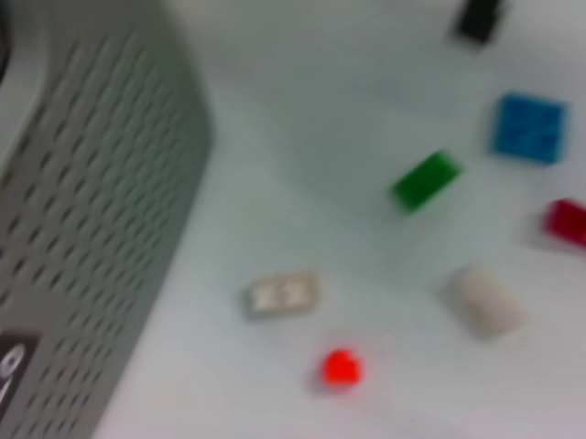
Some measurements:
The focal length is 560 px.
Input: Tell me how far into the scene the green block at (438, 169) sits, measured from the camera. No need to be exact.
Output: 29 cm
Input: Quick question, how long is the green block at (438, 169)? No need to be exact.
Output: 4 cm
